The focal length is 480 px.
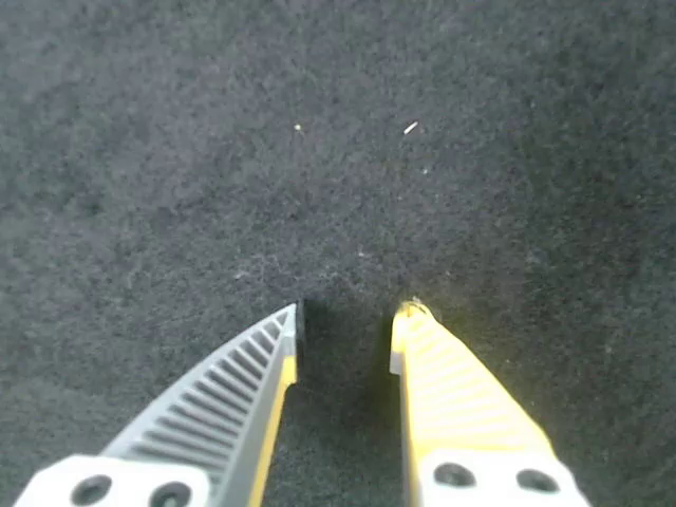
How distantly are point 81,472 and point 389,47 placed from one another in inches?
3.83

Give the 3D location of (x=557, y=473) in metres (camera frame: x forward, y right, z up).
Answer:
(0.071, 0.034, -0.033)

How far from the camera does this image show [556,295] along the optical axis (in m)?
0.122

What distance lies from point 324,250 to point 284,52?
0.153 ft

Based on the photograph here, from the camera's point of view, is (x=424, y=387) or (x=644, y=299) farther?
(x=644, y=299)

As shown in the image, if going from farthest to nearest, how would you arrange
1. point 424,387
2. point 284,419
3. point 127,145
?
point 284,419 → point 127,145 → point 424,387

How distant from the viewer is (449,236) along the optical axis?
0.118 metres

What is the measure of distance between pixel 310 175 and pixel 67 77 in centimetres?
5.9

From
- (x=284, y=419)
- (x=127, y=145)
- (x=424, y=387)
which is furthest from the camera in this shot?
(x=284, y=419)

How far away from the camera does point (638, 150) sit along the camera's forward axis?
0.362ft

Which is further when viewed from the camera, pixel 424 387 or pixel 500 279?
pixel 500 279

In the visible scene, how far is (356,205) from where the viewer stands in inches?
4.57

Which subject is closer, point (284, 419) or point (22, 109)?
point (22, 109)

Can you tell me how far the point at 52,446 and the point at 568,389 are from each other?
0.146 meters

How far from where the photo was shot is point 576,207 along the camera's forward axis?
11.5 centimetres

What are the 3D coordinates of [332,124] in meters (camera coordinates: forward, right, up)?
(0.110, 0.001, 0.028)

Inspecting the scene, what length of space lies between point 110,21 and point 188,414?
8.5cm

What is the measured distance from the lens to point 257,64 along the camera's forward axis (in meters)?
0.107

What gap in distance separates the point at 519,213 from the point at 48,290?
12.1 cm

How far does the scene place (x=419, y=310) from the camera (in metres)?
0.120

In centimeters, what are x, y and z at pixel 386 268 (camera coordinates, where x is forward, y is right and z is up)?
(12.1, 1.5, -0.5)

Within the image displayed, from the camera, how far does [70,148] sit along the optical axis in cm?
11.4

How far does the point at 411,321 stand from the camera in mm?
114
